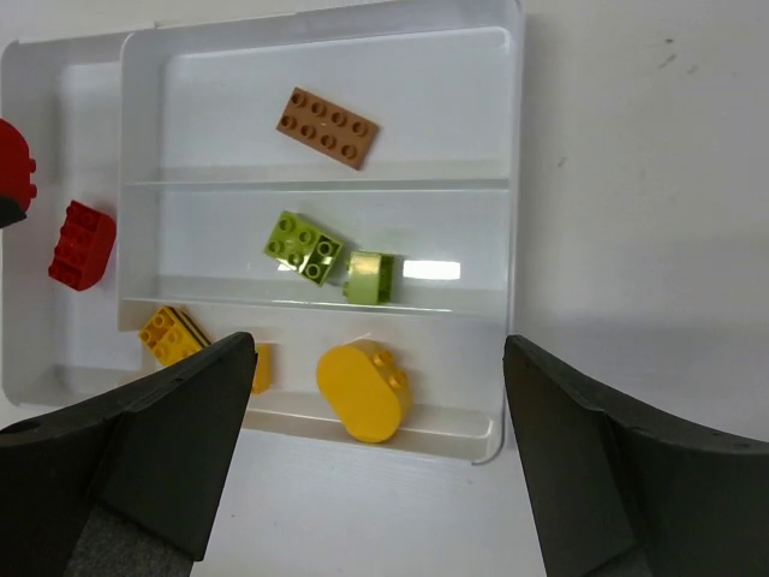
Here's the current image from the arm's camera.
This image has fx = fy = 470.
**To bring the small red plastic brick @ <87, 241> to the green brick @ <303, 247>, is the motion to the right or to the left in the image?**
Right.

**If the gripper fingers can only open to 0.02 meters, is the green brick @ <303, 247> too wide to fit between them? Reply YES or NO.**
YES.

